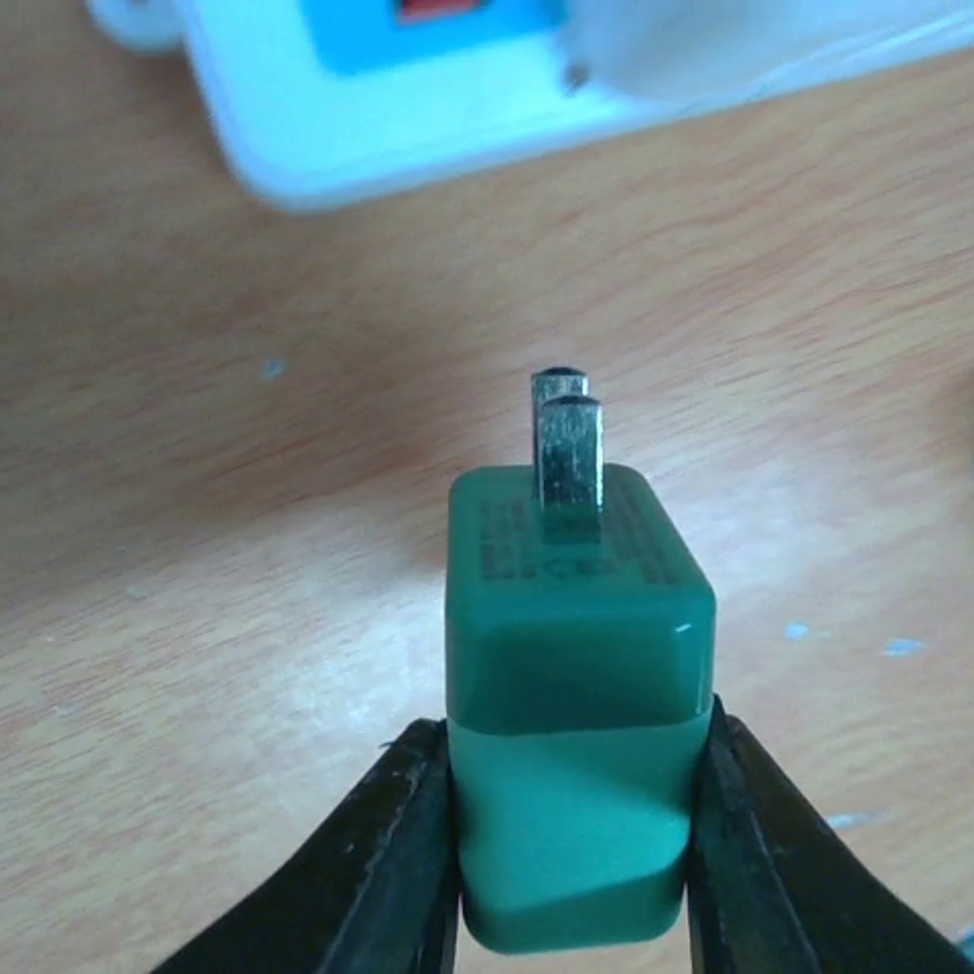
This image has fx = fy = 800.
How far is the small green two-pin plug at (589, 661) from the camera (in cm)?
7.9
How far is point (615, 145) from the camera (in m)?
0.138
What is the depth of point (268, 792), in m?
0.147
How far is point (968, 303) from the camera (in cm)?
16.7
